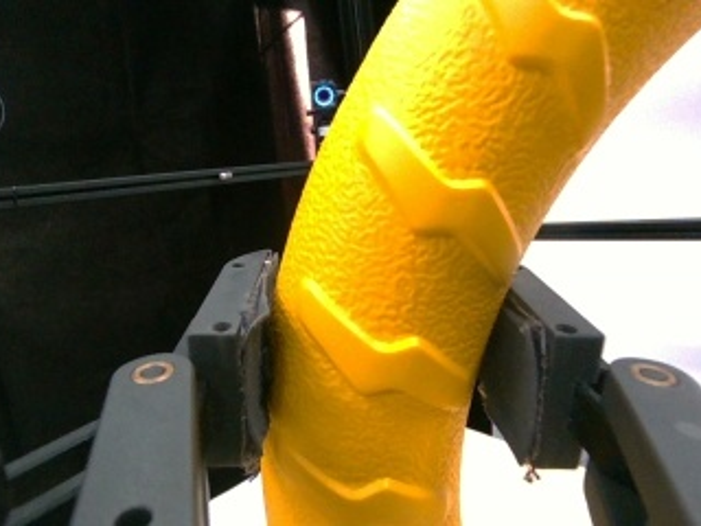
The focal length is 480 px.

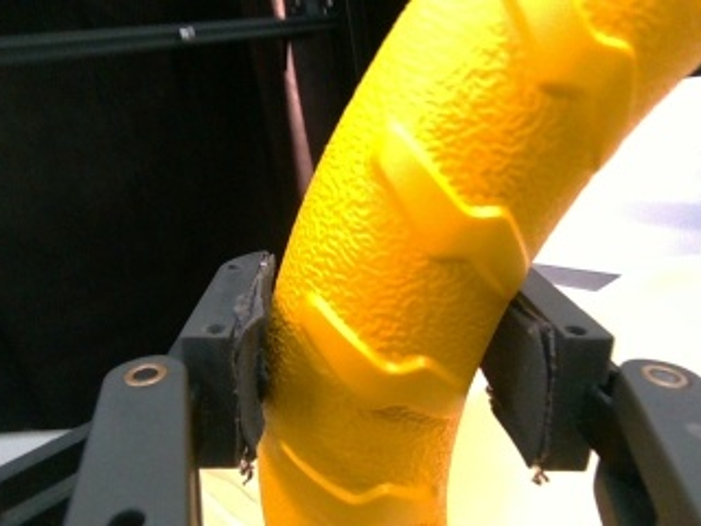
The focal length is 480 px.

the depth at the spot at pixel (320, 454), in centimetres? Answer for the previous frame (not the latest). Roughly 7.7 centimeters.
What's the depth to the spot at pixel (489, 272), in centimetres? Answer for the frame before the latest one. It's about 7.1 centimeters away.
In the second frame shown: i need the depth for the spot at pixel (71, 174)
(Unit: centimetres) It's 96.0 centimeters away.
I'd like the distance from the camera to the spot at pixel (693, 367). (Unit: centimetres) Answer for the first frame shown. It's about 147.7 centimeters away.
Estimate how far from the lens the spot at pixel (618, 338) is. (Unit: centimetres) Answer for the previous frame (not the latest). About 160.3 centimeters.
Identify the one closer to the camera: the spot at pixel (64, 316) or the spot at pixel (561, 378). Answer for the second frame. It's the spot at pixel (561, 378).
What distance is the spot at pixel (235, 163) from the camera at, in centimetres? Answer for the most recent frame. 124.5 centimeters, roughly.
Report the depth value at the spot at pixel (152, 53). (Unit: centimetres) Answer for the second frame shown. It's about 102.3 centimeters away.
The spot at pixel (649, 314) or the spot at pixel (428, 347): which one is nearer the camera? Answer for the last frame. The spot at pixel (428, 347).
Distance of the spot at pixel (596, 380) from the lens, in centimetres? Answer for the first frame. Estimated at 7.3 centimeters.
